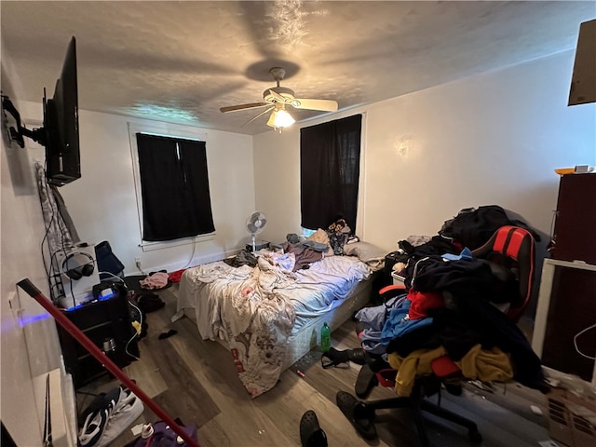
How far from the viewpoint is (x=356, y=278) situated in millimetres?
2533

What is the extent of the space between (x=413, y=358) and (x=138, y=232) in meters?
3.97

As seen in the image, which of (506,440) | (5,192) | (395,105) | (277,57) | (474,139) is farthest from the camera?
(395,105)

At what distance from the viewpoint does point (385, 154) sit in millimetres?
3090

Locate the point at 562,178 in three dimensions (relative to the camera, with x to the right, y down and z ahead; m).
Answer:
(1.79, -0.31, 1.64)

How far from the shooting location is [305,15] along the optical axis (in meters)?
1.44

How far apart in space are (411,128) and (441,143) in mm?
397

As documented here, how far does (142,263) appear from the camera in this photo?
12.3 feet

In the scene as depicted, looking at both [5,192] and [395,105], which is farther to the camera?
[395,105]

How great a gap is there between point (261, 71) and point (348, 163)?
1.71 metres

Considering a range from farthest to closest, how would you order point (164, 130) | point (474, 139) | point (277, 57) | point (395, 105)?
1. point (164, 130)
2. point (395, 105)
3. point (474, 139)
4. point (277, 57)

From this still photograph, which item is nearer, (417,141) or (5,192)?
(5,192)

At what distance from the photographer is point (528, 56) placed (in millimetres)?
2021

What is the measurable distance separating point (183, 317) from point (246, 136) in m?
3.47

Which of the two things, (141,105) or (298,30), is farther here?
(141,105)

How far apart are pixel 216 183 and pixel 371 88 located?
10.0 ft

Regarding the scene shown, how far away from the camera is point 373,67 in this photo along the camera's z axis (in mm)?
2145

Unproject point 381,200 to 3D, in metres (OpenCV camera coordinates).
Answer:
(1.10, -0.30, 3.20)

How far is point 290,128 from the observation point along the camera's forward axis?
161 inches

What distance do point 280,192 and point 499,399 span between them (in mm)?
3791

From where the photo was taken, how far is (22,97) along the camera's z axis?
2.50 metres

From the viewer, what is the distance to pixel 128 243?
11.9 ft

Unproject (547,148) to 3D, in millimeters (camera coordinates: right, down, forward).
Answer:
(2130, -641, 2070)
